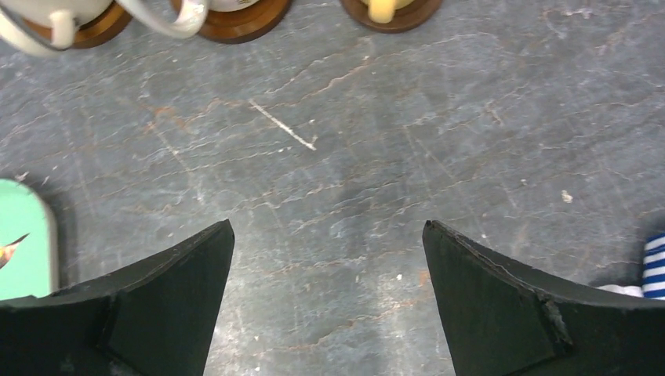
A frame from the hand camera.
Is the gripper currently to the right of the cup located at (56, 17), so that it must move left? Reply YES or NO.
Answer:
YES
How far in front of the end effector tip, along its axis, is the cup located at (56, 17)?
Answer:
18.6 cm
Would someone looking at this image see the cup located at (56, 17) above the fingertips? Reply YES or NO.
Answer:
YES
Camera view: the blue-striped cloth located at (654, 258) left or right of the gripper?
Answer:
Right
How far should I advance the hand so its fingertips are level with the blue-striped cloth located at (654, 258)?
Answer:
3.2 cm
